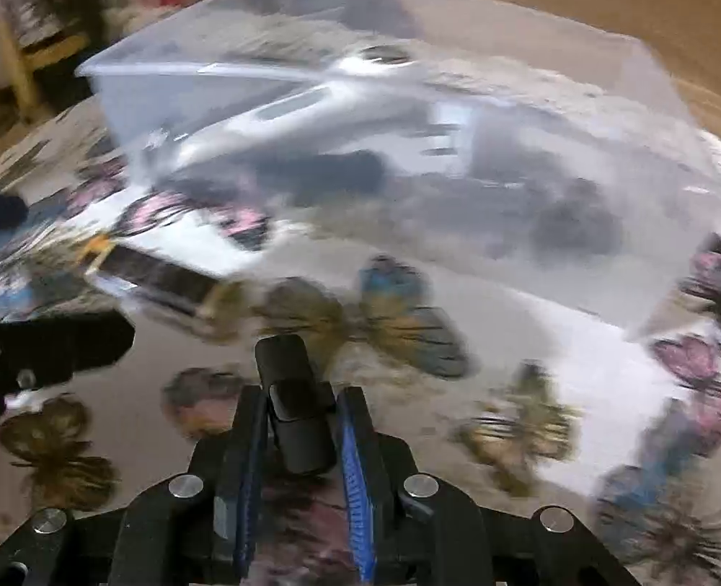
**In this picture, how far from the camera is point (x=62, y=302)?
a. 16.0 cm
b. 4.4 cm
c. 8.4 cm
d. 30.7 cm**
a.

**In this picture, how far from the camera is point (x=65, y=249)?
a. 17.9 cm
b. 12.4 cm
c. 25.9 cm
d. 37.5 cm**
a.

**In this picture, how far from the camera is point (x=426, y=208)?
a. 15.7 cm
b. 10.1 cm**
a.

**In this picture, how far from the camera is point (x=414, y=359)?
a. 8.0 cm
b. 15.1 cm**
b.

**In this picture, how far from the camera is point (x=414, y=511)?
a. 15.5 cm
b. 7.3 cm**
b.

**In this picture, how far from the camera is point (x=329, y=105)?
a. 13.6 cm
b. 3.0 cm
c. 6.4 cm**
a.

